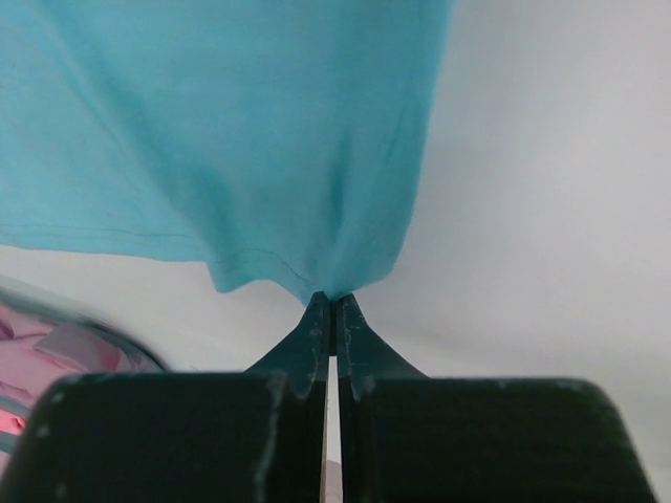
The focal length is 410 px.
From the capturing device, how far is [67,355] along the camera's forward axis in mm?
281

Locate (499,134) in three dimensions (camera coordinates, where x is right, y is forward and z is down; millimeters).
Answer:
(47, 120, -35)

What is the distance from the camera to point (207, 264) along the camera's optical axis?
21.3 cm

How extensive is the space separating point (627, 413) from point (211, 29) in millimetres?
239

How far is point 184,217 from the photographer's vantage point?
18.7 cm

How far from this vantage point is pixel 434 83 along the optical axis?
116 millimetres

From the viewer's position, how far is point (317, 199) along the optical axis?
0.529 feet

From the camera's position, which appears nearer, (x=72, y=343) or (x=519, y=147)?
(x=519, y=147)

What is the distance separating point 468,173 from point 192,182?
0.111 m

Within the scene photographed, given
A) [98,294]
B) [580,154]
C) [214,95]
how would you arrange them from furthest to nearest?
[98,294], [214,95], [580,154]

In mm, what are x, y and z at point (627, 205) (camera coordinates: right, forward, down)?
(87, 123, -15)

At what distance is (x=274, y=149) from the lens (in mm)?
151

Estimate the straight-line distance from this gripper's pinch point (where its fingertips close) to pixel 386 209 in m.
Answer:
0.040

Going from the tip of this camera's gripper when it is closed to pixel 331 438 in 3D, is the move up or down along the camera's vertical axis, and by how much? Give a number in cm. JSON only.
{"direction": "down", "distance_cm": 2.0}

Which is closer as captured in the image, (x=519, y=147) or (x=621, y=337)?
(x=519, y=147)

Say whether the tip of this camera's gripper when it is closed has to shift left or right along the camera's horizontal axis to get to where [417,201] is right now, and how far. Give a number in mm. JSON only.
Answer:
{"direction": "right", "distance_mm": 30}

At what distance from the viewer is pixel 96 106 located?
0.525 ft

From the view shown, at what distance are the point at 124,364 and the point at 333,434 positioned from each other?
266mm

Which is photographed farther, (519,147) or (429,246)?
(429,246)

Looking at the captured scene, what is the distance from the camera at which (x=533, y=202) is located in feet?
0.432

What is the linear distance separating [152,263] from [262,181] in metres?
0.107

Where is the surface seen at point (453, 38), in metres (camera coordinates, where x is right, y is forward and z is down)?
(0.030, 0.106, -0.056)

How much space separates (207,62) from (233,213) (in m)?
0.064

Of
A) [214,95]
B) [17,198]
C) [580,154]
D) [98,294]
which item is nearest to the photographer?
[580,154]

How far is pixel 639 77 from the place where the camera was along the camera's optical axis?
0.327ft

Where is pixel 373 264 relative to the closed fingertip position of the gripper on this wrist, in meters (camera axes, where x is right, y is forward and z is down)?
(0.016, 0.020, -0.014)

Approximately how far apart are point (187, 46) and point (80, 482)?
0.137 meters
